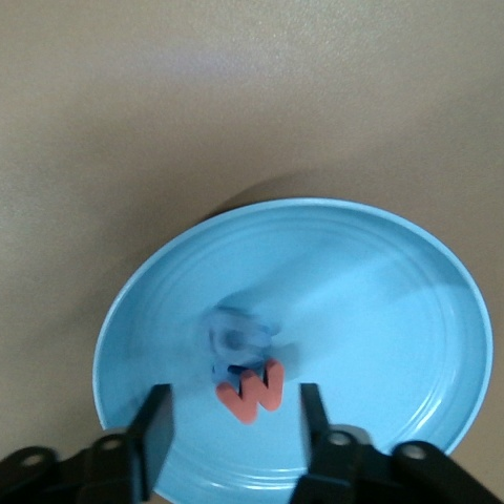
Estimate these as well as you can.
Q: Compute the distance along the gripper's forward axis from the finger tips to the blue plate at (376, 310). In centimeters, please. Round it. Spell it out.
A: five centimetres
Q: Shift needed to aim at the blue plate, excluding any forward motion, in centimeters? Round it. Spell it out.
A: seven centimetres right, then two centimetres up
